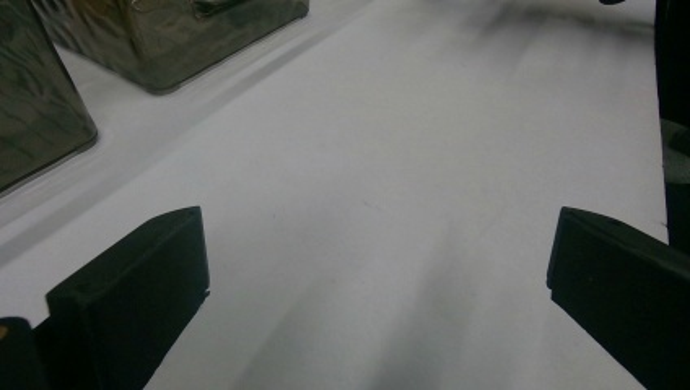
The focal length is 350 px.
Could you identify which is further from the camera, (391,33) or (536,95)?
(391,33)

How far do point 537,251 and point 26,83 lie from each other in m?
0.221

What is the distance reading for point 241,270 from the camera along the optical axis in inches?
5.40

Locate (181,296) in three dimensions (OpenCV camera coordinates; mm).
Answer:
(-36, 22, 78)

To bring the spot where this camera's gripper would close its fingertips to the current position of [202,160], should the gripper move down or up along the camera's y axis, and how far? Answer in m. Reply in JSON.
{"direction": "up", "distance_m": 0.025}

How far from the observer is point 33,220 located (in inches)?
5.56

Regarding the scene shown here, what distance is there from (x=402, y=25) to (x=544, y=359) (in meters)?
0.261

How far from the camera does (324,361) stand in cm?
11.9

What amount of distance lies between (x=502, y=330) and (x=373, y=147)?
0.106 meters

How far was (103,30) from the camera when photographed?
0.182m

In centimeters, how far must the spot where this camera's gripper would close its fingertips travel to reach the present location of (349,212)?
4.8

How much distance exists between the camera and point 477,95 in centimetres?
23.5

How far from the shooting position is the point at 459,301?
0.138m

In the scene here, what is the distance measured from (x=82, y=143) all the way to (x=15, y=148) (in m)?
0.025

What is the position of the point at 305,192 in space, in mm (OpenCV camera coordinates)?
(-19, -1, 165)

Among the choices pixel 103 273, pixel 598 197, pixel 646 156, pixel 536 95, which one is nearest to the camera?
pixel 103 273

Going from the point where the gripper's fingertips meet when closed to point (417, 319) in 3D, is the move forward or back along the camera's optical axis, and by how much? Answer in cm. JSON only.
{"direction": "forward", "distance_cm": 1.8}

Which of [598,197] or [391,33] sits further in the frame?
[391,33]

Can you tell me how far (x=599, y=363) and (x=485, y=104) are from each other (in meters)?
0.156

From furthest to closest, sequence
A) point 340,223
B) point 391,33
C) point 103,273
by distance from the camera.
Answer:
1. point 391,33
2. point 340,223
3. point 103,273

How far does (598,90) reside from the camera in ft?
0.842

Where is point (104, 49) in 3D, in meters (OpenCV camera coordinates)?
(-0.132, -0.081, 0.193)

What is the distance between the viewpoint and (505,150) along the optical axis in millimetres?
201

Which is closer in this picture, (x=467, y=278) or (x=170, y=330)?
(x=170, y=330)

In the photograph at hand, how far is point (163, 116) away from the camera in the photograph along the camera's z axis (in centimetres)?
18.9

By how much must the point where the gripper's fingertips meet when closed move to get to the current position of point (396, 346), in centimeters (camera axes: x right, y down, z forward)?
(0.8, 4.6, 1.1)

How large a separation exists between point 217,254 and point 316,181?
57mm
